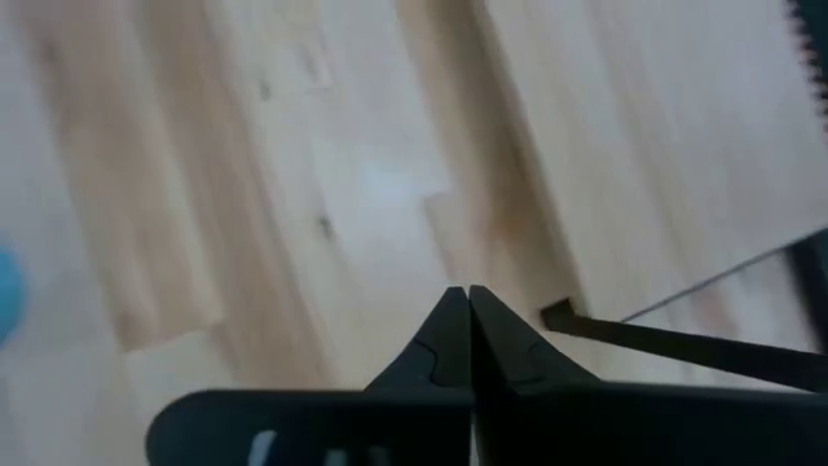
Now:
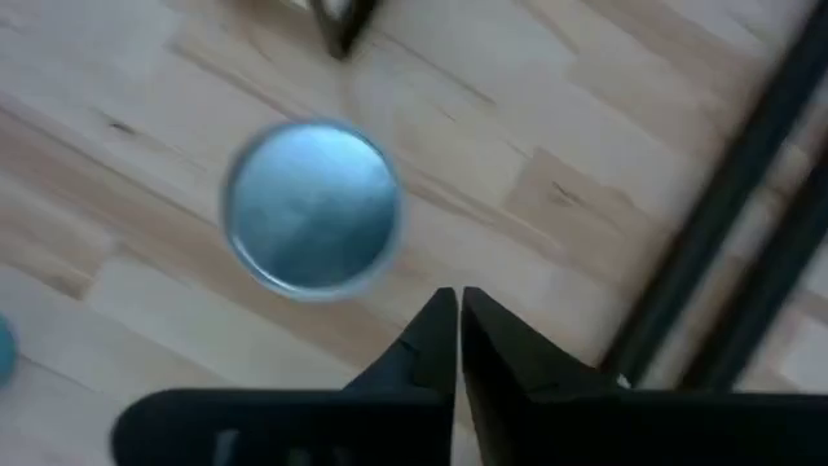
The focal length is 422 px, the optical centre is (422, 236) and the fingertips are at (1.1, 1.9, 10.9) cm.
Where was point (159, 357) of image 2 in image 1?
out of view
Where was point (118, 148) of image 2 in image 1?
[308, 244]
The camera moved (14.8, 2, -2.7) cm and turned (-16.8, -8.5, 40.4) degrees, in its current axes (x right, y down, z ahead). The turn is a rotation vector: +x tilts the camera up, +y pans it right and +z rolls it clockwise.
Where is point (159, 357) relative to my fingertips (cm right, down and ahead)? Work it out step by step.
In image 1: out of view, so can't triangulate
Depth: about 25.1 cm
Right of the camera: about -15.9 cm
Down from the camera: about 7.3 cm
From the fingertips = (right, down, depth) - fingertips = (-15.9, 7.3, 25.1) - (1.1, 1.9, 10.9) = (-17.0, 5.4, 14.2) cm
Between the fingers? no
